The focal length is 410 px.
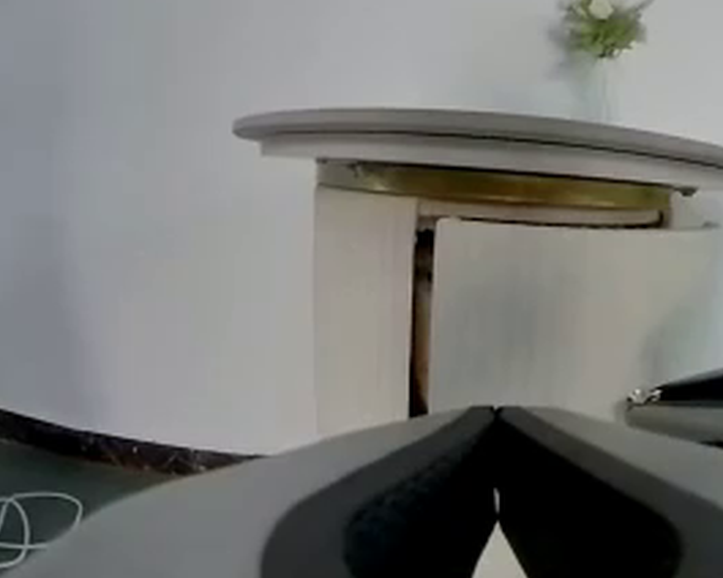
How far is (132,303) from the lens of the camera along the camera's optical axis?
2.831 feet

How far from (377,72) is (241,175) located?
12.72 inches

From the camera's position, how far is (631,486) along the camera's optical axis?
0.065 m

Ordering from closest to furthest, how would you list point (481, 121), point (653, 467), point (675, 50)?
1. point (653, 467)
2. point (481, 121)
3. point (675, 50)

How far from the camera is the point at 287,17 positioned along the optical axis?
702mm

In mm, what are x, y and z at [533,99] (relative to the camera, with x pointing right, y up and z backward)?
(329, 379, -711)

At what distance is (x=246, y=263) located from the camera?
826mm

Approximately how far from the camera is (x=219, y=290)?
843mm

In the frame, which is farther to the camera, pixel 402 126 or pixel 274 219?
pixel 274 219

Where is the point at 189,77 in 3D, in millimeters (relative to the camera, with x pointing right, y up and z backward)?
(-349, 384, -742)

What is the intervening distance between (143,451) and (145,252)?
45.9 centimetres

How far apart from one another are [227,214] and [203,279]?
0.139m

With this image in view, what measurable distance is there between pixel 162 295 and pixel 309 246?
0.321 meters

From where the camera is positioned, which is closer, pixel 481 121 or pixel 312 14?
pixel 481 121

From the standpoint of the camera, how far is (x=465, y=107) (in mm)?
726

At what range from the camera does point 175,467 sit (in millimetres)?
958

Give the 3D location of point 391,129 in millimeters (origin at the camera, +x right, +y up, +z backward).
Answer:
(12, 78, -195)

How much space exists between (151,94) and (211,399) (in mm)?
618

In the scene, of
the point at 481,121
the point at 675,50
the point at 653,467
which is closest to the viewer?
the point at 653,467

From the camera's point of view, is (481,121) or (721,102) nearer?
(481,121)

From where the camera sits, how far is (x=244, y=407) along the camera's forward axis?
907 mm

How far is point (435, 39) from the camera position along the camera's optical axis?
0.695 meters

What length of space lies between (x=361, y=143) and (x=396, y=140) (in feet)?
0.078
